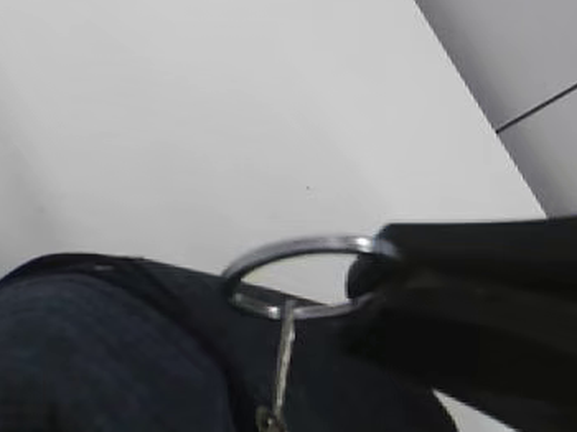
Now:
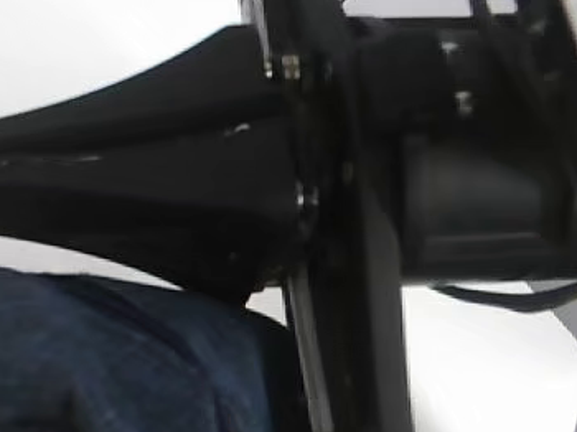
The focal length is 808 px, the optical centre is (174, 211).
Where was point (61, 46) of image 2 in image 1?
[262, 90]
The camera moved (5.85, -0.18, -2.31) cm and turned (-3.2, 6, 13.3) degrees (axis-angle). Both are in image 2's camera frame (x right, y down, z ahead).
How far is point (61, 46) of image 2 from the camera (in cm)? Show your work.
Same point in image 1: (262, 90)
Lens distortion: small
With the camera's turn undone = (262, 90) rotated by (3.2, -6, -13.3) degrees = (143, 37)
Shift in x = 143 - 61 = 82 px
Pixels from centre = 143 - 174 = -31 px
Depth = (focal length × move right - pixels from centre × move ahead) / shift = (808 × 5.85 - (-31) × (-2.31)) / 82 = (4726.8 - 71.61) / 82 = 4655.19 / 82 = 56.8 cm
